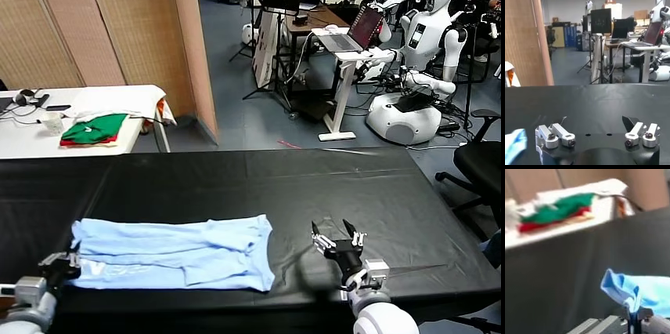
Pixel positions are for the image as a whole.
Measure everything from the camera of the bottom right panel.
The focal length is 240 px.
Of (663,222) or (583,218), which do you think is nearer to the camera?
(663,222)

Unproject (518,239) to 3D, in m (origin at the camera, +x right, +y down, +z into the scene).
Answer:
(-0.195, -0.034, 0.738)

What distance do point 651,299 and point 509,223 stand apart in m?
0.655

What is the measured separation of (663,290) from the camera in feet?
0.927

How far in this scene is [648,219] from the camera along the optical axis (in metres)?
0.551

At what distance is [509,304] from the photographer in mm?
429

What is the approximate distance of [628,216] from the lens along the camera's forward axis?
0.608 meters

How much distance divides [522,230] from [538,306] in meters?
0.385

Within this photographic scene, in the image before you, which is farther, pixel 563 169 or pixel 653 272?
pixel 563 169

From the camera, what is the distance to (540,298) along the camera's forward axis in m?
0.411

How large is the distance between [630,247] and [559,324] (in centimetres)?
20.6

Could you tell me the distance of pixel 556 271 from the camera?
0.478 m

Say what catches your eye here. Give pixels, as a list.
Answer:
- shirt (620, 289)

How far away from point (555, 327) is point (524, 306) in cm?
9.3

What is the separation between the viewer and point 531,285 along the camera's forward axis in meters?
0.463

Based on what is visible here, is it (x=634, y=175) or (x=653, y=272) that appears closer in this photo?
(x=653, y=272)

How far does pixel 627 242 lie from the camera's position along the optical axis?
48.4 centimetres

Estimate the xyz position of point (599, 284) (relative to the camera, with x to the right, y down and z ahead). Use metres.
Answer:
(0.020, 0.052, 0.392)
